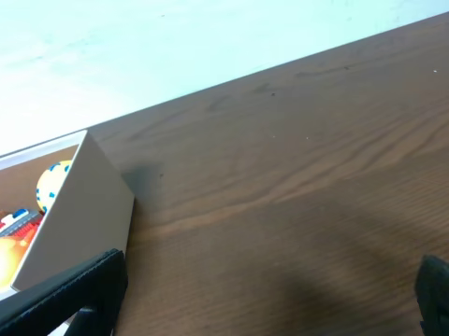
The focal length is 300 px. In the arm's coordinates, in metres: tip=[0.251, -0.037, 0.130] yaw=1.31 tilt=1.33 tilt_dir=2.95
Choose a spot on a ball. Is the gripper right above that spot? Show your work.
Ball: at (51, 178)
Spot straight below the gripper: below the picture
Offset right in the picture ~ -0.226 m
Offset up in the picture ~ 0.163 m
Picture right, in the arm's axes = (cos(yaw), sin(yaw)) = (cos(1.31), sin(1.31)) = (0.258, 0.966)
Picture up, in the arm's axes = (-sin(yaw), cos(yaw)) = (-0.966, 0.258)
Move = offset right * picture right + offset up * picture up = -0.226 * (0.258, 0.966) + 0.163 * (-0.966, 0.258) = (-0.216, -0.176) m
New position = tip + move = (0.251, -0.037) + (-0.216, -0.176) = (0.035, -0.213) m
Distance to move = sqrt((-0.216)**2 + (-0.176)**2) = 0.279 m
Lined up (within 0.02 m)? 0.279 >= 0.02, so no
